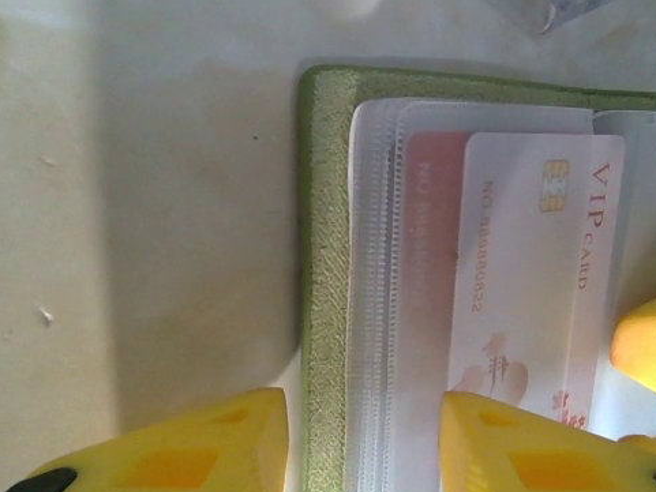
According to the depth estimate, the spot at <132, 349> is 8.3 centimetres from the camera.
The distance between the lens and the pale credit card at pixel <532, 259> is 11.6 centimetres.
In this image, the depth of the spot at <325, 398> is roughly 10.3 centimetres.
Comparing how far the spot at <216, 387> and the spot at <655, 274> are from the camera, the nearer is the spot at <216, 387>.
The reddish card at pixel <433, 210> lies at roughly 9.8 centimetres from the camera.
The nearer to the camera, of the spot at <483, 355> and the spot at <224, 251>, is the spot at <224, 251>.
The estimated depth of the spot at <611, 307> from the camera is 13.6 centimetres.
